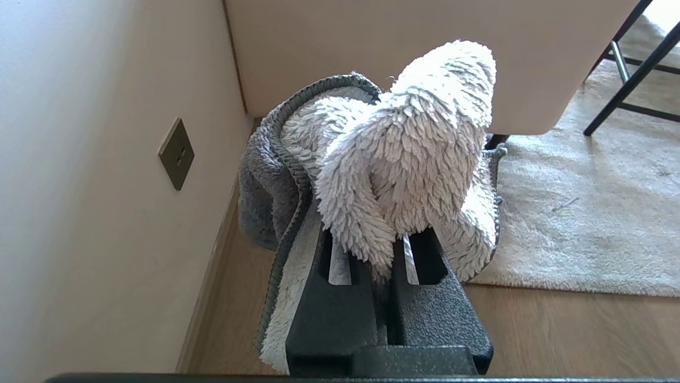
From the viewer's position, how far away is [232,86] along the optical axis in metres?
0.800

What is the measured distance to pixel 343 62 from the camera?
0.794m

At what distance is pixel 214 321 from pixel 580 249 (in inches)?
35.73

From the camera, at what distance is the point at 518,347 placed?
736 millimetres

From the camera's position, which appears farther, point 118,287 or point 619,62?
point 619,62

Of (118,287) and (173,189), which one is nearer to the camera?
(118,287)

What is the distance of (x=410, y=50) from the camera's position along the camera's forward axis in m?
0.765

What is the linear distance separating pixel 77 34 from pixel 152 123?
0.151 meters

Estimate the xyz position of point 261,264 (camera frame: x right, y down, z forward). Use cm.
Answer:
(-18.5, 16.2, 82.2)

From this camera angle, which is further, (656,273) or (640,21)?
(640,21)

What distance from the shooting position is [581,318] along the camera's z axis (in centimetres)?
77.9

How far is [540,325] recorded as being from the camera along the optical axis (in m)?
0.767

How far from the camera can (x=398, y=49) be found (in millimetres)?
767

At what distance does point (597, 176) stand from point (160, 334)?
1.222 meters

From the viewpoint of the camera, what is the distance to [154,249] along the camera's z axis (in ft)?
1.621

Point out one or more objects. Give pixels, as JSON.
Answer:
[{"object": "cloth", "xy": [404, 160]}]

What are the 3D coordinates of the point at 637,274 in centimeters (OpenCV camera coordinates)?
(73.7, 19.3, 85.2)

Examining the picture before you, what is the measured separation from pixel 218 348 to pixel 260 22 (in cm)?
67.8
